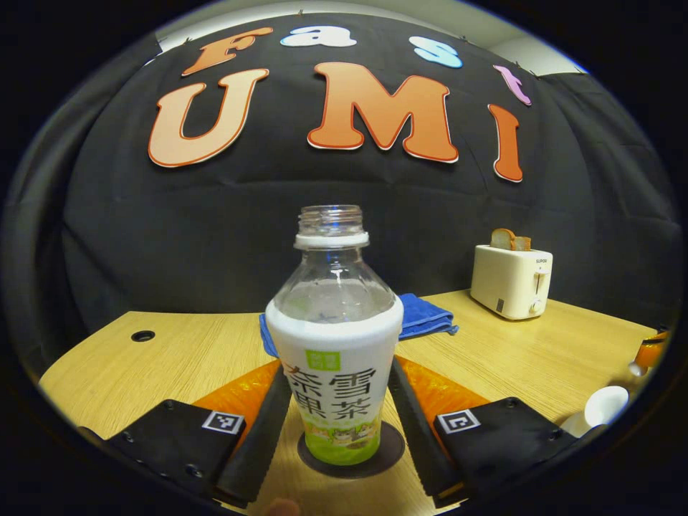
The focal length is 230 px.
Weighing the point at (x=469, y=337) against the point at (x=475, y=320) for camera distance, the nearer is the point at (x=469, y=337).
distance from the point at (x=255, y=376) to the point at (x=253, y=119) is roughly 54.9 centimeters
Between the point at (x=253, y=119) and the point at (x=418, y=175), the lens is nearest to the point at (x=253, y=119).
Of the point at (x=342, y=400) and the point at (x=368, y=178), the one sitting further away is the point at (x=368, y=178).
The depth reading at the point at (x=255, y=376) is 10.8 centimeters.
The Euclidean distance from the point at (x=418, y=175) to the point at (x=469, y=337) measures 44.8 centimeters.
